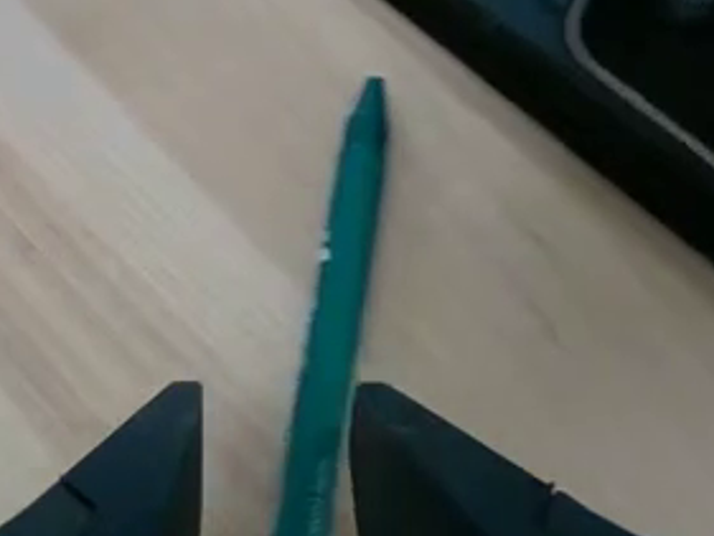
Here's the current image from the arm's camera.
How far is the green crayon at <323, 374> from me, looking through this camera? 12.5 cm
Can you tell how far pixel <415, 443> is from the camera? 8.6 cm
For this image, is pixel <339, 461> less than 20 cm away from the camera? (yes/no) yes
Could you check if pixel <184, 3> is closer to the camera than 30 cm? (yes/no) yes
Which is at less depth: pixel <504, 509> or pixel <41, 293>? pixel <504, 509>
